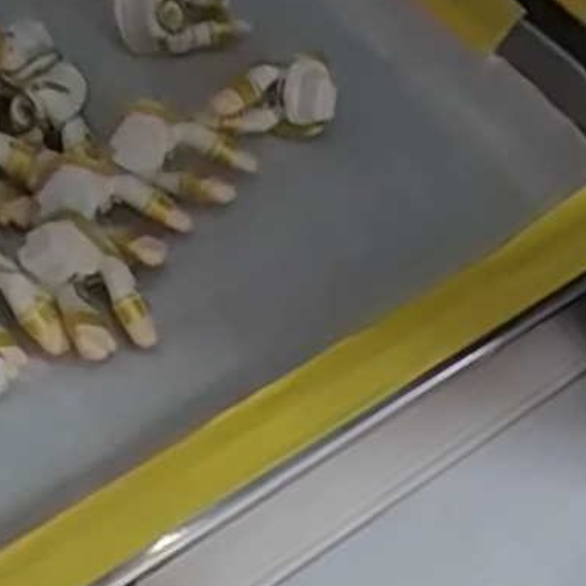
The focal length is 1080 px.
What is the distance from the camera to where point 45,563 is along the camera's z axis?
17.9 cm

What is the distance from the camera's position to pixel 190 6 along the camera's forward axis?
0.265 m

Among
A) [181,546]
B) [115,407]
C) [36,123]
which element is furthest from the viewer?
[36,123]

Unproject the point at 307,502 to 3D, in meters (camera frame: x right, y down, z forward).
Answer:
(0.003, 0.038, 0.196)

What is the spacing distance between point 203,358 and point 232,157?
0.046 metres

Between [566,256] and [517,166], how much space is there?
1.50 inches

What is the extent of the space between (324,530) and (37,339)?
0.068 m

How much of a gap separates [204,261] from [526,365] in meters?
0.070

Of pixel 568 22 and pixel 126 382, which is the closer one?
pixel 126 382

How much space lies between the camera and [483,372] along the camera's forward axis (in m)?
0.206

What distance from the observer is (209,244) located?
235 mm

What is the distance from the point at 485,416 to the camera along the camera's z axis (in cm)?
21.1

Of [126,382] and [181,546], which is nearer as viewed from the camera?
[181,546]

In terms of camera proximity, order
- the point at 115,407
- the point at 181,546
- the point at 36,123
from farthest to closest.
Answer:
the point at 36,123 > the point at 115,407 > the point at 181,546

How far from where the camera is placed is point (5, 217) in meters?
0.235

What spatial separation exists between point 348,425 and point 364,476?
13 mm

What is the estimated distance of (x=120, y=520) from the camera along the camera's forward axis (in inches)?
7.23

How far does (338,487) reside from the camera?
0.198m

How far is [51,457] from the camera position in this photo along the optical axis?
21.1 cm

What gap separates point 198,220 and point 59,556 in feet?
0.278

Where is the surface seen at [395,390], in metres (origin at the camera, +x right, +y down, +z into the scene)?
(0.018, 0.018, 0.198)

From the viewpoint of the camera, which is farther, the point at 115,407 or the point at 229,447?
the point at 115,407

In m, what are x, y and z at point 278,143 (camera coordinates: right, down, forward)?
(-0.003, -0.035, 0.251)
